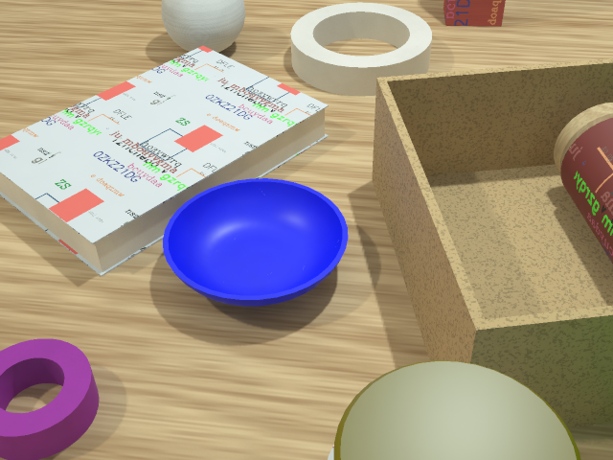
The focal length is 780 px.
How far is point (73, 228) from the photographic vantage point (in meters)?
0.436

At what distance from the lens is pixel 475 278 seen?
0.432m

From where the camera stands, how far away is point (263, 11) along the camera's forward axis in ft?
2.294

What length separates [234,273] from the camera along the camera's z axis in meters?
0.436

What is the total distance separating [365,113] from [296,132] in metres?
0.072

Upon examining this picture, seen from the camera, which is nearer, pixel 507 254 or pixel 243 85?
pixel 507 254

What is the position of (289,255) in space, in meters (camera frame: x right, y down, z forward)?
(-0.010, 0.015, 0.447)

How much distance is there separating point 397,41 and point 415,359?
1.088ft

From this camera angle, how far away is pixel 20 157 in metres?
0.489

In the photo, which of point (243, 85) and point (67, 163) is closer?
point (67, 163)

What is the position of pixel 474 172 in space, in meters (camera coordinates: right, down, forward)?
(0.109, -0.037, 0.505)

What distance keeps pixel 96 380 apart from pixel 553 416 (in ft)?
0.763

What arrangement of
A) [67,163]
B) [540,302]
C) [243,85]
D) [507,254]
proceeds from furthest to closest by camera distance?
[243,85]
[67,163]
[507,254]
[540,302]

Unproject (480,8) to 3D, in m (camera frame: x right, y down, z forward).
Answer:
(0.147, -0.187, 0.659)

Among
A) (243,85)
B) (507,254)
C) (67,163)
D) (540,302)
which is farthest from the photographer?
(243,85)

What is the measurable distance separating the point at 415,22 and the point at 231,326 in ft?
1.079

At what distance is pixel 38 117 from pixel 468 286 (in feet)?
1.233

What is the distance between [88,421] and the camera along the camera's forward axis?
36.3 centimetres

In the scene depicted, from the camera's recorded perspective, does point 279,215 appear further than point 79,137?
No

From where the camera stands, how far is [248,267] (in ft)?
1.443

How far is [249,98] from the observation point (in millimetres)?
538

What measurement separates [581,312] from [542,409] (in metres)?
0.085

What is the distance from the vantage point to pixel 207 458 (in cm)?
35.1
